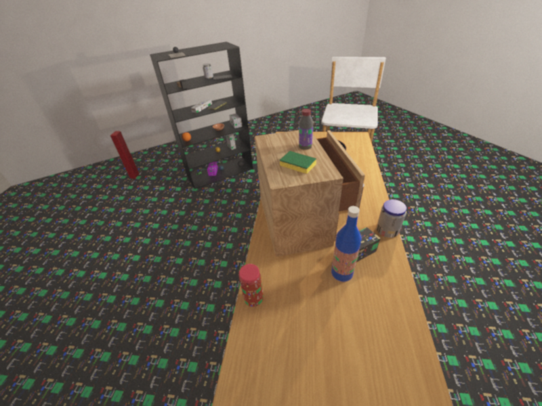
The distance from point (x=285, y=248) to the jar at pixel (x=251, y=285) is ten inches.
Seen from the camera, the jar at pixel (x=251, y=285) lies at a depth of thirty-two inches.
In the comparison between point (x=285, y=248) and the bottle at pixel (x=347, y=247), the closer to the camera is the bottle at pixel (x=347, y=247).
